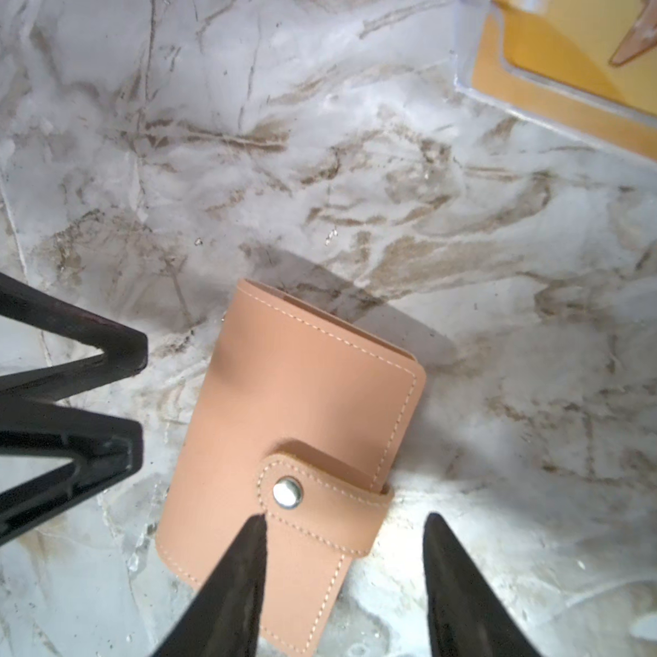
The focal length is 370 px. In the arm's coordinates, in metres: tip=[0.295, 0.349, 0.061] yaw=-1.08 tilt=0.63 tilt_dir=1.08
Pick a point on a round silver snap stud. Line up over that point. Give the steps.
Round silver snap stud: pixel (288, 491)
Going straight down, the gripper lands at: (372, 505)
Error right in the picture ≈ -0.026 m
Error up in the picture ≈ 0.002 m
Picture right, in the arm's axes = (cos(yaw), sin(yaw)) = (cos(-1.08), sin(-1.08)) = (0.471, -0.882)
Picture up, in the arm's axes = (-sin(yaw), cos(yaw)) = (0.882, 0.471)
Move = error right × picture right + error up × picture up = -0.026 × (0.471, -0.882) + 0.002 × (0.882, 0.471) = (-0.010, 0.024) m
Goal = tip + move = (0.295, 0.349) + (-0.010, 0.024) = (0.285, 0.373) m
Distance to move = √((-0.010)² + 0.024²) = 0.026 m
Lined up to begin with (within 0.02 m)? 0.026 ≥ 0.02, so no
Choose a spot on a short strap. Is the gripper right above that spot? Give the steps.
Short strap: pixel (328, 512)
Going straight down, the gripper lands at: (372, 505)
Error right in the picture ≈ -0.013 m
Error up in the picture ≈ -0.003 m
Picture right, in the arm's axes = (cos(yaw), sin(yaw)) = (cos(-1.08), sin(-1.08)) = (0.471, -0.882)
Picture up, in the arm's axes = (-sin(yaw), cos(yaw)) = (0.882, 0.471)
Move = error right × picture right + error up × picture up = -0.013 × (0.471, -0.882) + (-0.003) × (0.882, 0.471) = (-0.009, 0.010) m
Goal = tip + move = (0.295, 0.349) + (-0.009, 0.010) = (0.286, 0.359) m
Distance to move = √((-0.009)² + 0.010²) = 0.013 m
Lined up (within 0.02 m)? 0.013 < 0.02, so yes
